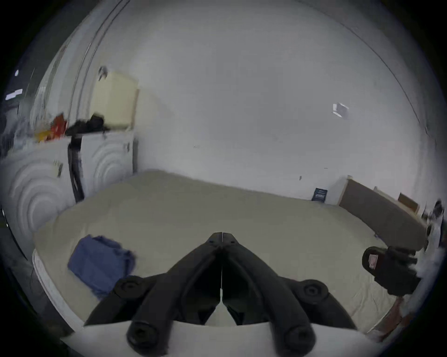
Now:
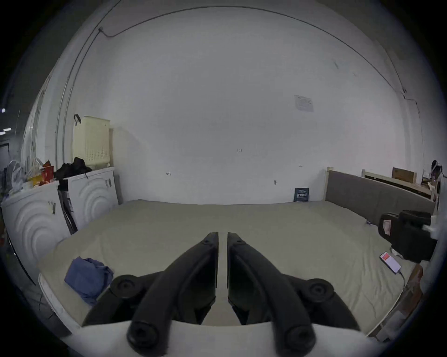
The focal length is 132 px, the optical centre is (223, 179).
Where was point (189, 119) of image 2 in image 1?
[229, 95]
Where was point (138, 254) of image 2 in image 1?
[164, 233]
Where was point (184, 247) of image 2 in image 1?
[217, 229]
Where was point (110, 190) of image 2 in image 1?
[127, 156]
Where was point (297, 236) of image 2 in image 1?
[320, 233]
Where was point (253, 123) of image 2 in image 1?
[292, 115]
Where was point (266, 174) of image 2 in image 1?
[294, 168]
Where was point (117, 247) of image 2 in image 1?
[137, 221]
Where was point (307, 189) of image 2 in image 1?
[326, 191]
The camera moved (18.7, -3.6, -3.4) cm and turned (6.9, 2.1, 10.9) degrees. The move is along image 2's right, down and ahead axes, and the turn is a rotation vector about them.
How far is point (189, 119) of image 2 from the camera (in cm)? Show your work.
Same point in image 1: (229, 95)
Lens distortion: too large to triangulate
Depth ≈ 105.1 cm
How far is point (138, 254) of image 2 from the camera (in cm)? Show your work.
Same point in image 1: (164, 233)
Lens distortion: too large to triangulate
Depth ≈ 44.9 cm
